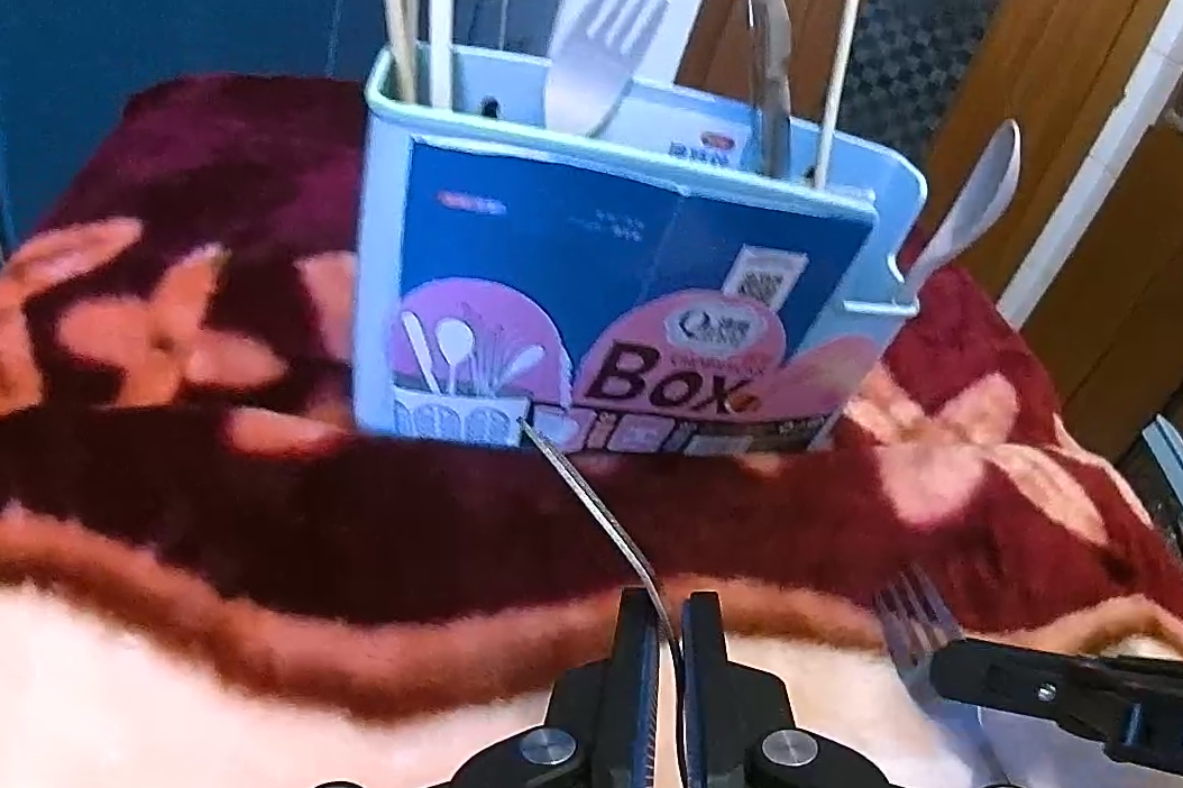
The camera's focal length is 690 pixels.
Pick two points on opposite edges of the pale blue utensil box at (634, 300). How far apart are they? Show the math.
Physical span ≈ 12.6 cm
Opposite edges: (624, 451), (649, 82)
Apparent span = √((649 − 624)² + (451 − 82)²) = 370 px
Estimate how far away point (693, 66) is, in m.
1.311
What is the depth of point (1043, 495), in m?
0.304
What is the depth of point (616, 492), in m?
0.228
